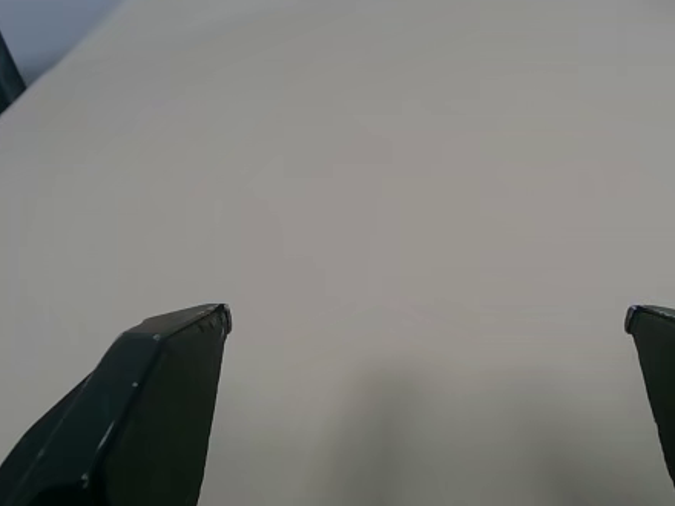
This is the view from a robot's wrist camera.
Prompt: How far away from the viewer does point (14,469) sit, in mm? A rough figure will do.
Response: 62 millimetres

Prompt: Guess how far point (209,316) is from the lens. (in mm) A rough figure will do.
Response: 98 millimetres

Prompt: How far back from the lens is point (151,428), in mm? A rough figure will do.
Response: 70 millimetres

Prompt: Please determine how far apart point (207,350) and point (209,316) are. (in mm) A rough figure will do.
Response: 7 millimetres

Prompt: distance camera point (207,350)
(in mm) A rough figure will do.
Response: 93 millimetres

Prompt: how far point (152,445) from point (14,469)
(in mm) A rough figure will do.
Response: 14 millimetres

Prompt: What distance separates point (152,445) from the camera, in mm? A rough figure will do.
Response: 70 millimetres

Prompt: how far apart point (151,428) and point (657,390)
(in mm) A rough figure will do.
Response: 74 millimetres

